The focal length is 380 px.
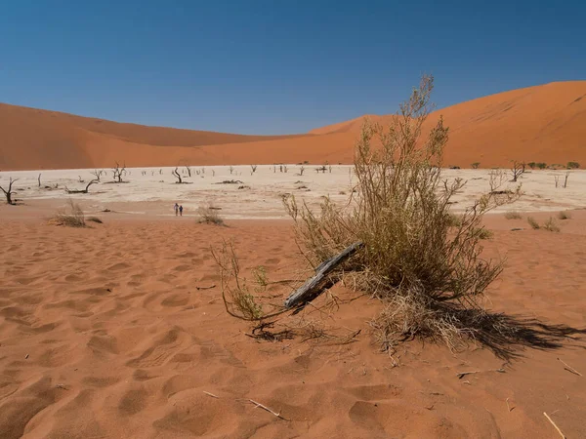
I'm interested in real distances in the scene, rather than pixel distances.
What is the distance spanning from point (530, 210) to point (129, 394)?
15593mm

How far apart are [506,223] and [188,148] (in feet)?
192

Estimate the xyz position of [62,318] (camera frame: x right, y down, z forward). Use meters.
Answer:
(-1.91, 0.82, 3.18)

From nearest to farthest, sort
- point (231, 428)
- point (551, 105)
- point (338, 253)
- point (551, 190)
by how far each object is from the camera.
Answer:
point (231, 428) → point (338, 253) → point (551, 190) → point (551, 105)

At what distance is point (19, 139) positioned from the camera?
55.9 m

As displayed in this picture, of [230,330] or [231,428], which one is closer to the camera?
[231,428]

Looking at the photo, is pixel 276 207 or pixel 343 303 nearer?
pixel 343 303

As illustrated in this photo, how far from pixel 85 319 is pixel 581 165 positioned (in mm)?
37798

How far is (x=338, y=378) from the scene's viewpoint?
228cm

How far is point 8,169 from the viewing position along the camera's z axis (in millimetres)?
43906

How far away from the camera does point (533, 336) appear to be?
10.0ft

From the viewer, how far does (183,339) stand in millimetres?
2809

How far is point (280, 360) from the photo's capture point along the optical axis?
247cm

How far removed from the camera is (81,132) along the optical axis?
6606cm

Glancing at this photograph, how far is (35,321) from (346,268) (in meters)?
2.63

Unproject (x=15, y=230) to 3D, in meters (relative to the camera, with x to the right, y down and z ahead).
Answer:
(-5.40, 0.22, 7.45)

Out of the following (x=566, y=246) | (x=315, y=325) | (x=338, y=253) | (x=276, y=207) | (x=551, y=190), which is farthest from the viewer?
(x=551, y=190)

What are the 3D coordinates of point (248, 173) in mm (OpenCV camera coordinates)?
(-3807, -3974, 32844)

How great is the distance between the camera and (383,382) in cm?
224

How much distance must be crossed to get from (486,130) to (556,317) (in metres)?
49.1

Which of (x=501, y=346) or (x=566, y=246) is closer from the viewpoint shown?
(x=501, y=346)

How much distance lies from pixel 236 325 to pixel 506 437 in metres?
1.89

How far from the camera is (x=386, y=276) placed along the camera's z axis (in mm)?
3002
